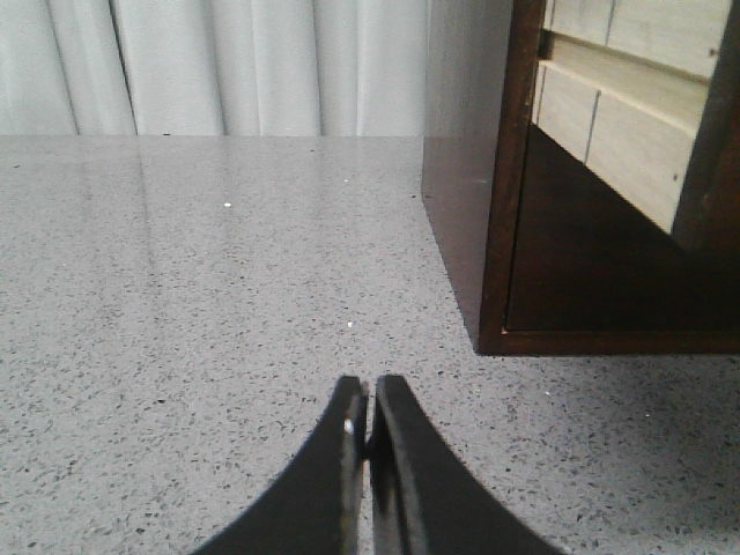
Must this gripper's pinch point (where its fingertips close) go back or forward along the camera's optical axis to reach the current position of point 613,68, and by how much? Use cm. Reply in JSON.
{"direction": "forward", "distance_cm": 5.2}

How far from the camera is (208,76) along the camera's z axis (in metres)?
0.68

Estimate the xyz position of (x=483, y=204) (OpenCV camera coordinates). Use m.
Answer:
(0.052, -0.023, 0.263)

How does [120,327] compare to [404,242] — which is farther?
[404,242]

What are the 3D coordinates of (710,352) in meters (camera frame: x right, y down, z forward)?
(0.168, 0.048, 0.284)

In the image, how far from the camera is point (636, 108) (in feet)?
0.50

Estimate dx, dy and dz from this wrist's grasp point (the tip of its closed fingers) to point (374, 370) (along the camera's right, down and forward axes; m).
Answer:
(0.002, 0.022, 0.156)

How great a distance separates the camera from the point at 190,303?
0.33 meters

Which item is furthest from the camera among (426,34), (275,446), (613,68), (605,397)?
(426,34)

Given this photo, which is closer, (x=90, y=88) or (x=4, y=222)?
(x=4, y=222)

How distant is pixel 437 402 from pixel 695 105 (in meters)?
0.16

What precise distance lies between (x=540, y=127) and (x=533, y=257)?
0.06m

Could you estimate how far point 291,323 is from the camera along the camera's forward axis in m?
0.31

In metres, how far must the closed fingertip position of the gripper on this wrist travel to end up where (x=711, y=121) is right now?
0.09

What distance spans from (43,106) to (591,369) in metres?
0.69

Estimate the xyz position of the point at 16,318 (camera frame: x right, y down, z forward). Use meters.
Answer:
(-0.192, 0.035, 0.312)

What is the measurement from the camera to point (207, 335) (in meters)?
0.30

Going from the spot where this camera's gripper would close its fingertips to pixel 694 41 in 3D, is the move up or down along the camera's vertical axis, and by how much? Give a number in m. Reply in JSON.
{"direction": "up", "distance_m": 0.080}

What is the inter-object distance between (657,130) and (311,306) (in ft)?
0.72

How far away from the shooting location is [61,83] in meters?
0.68

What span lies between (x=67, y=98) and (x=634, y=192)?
708 mm

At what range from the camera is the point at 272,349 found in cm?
28.7

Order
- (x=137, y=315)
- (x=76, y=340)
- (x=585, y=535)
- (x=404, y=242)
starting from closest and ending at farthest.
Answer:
(x=585, y=535)
(x=76, y=340)
(x=137, y=315)
(x=404, y=242)

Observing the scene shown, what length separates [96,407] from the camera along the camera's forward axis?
24.5 cm

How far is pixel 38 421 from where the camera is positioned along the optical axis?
238 millimetres

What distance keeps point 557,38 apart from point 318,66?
0.51m

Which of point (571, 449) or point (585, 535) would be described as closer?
point (585, 535)
